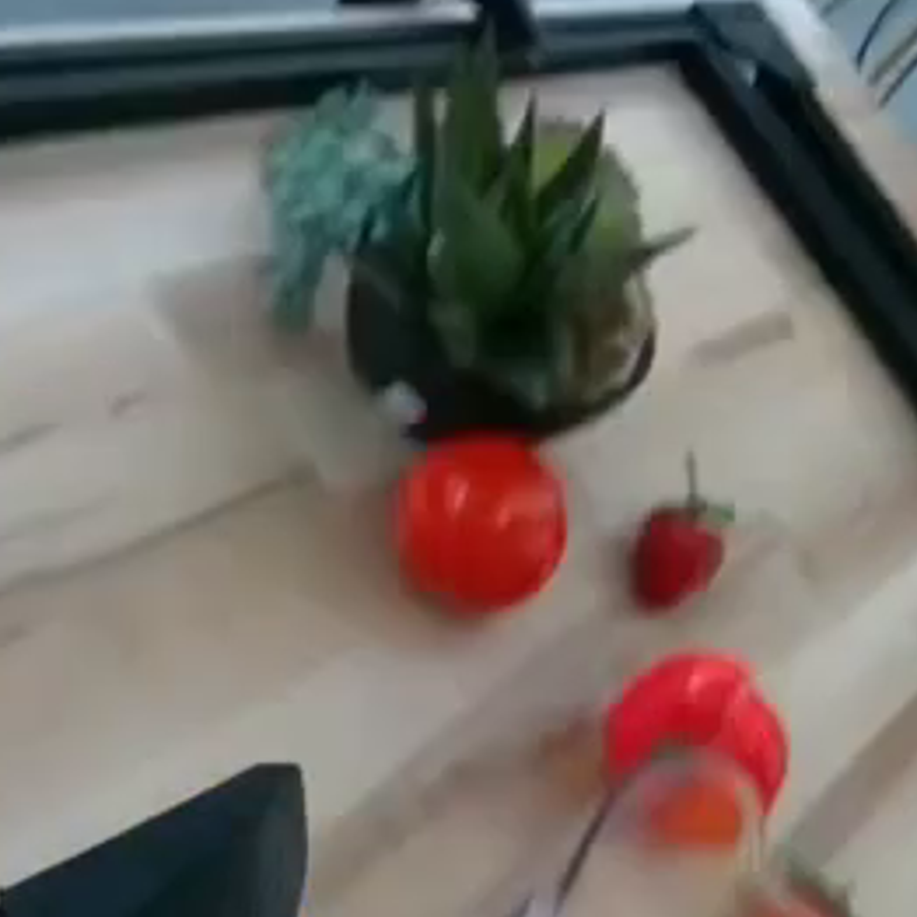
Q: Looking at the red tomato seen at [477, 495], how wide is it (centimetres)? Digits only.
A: 5.1
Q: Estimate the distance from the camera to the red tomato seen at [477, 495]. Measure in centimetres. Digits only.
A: 33.5
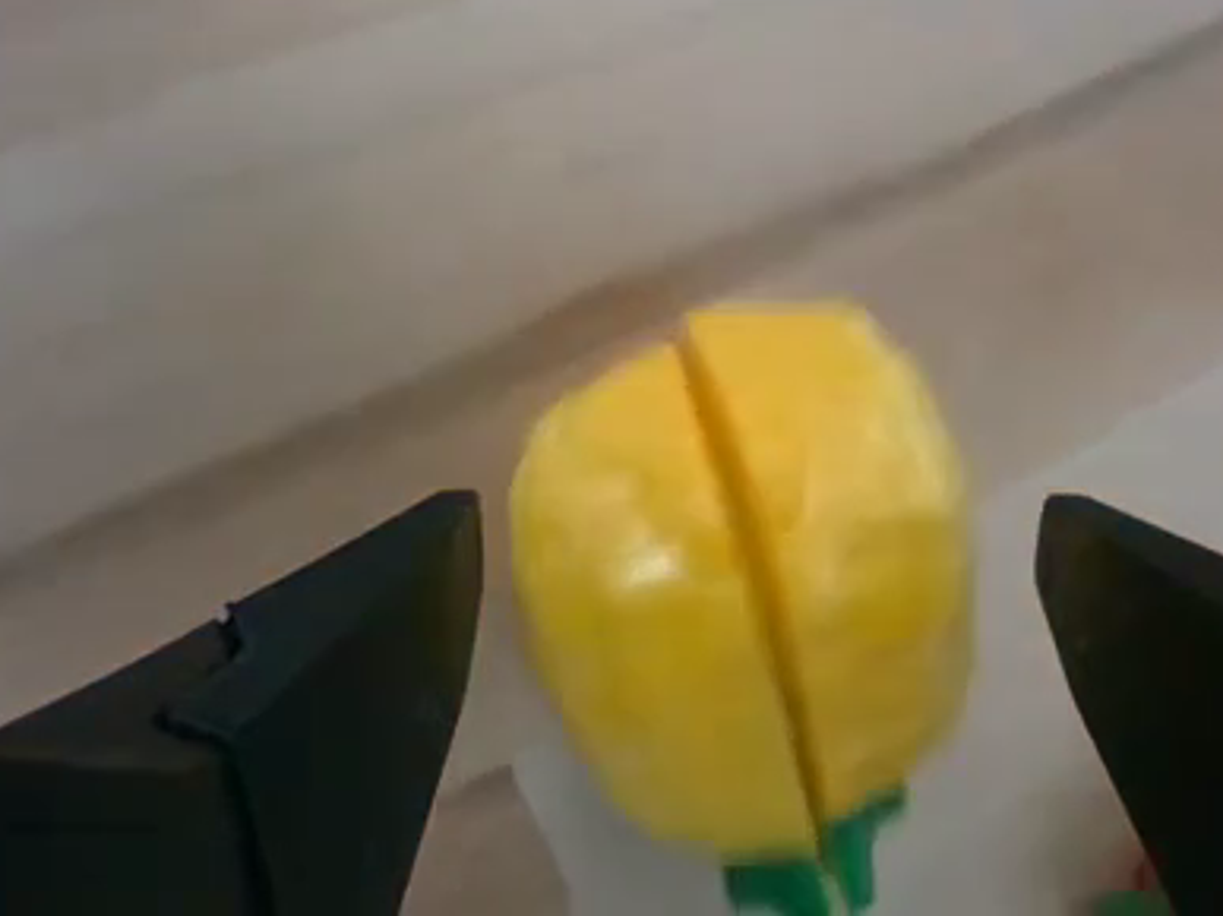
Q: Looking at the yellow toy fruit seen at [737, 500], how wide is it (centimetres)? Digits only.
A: 4.5
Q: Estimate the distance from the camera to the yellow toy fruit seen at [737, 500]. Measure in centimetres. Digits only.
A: 9.2
